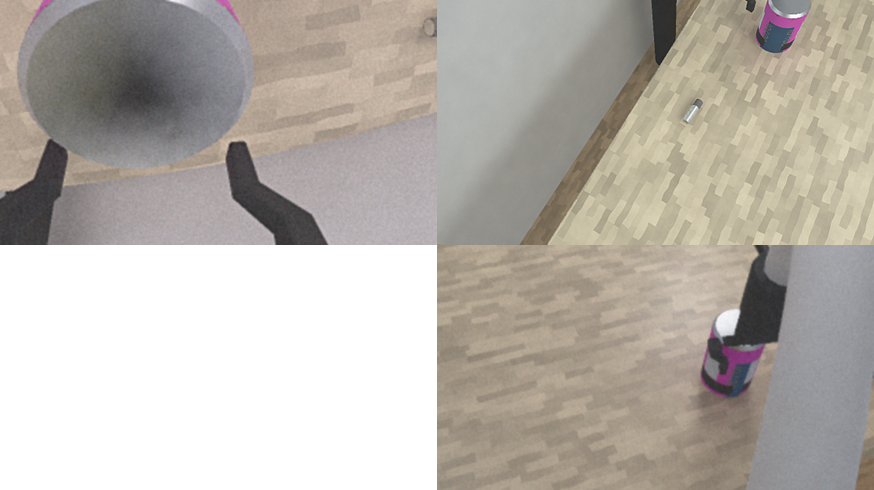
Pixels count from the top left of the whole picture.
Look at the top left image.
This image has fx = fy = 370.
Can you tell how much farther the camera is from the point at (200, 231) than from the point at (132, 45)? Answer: 0.537 meters
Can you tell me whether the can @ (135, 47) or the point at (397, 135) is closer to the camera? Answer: the can @ (135, 47)
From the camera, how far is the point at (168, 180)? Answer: 0.717 meters
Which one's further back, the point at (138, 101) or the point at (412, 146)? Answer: the point at (412, 146)
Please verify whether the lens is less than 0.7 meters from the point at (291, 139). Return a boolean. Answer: true
